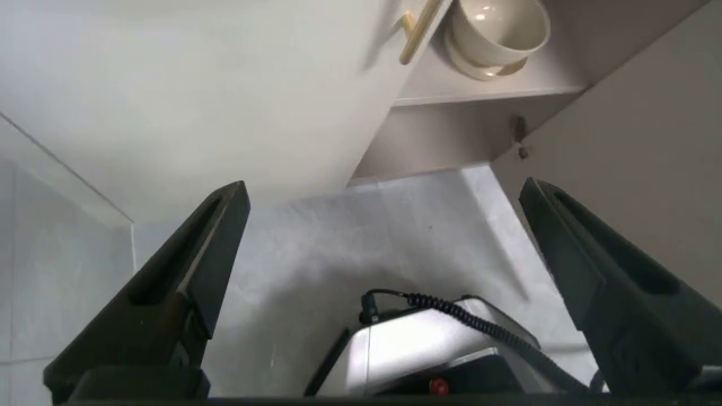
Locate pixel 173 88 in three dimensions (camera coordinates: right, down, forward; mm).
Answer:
(-158, -102, 316)

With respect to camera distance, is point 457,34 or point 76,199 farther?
point 457,34

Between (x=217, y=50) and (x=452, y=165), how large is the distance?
0.62m

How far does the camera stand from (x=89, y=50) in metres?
0.26

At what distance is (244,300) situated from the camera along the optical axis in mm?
743

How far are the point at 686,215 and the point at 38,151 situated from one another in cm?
81.8

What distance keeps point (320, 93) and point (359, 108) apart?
0.07 meters

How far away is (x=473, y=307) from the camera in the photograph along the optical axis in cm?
61.5

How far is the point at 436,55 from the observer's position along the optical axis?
54.9 cm

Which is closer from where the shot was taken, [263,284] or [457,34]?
[457,34]

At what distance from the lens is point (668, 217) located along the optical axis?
1.860 feet

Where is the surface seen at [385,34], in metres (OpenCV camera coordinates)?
(0.024, -0.154, 0.328)

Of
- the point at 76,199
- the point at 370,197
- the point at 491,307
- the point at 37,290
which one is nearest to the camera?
the point at 37,290

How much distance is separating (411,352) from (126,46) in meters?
0.52

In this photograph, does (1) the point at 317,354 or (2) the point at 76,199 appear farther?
(1) the point at 317,354

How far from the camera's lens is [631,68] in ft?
1.79

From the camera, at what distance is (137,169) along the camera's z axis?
432 mm

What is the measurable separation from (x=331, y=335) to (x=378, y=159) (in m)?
0.38

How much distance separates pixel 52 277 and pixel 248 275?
366 mm

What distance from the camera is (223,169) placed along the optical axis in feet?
1.64

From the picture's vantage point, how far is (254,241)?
77.9 centimetres

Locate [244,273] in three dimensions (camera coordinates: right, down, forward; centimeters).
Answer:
(-23.3, 13.5, 75.7)

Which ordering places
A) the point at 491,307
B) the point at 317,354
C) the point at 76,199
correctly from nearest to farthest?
the point at 76,199 < the point at 491,307 < the point at 317,354
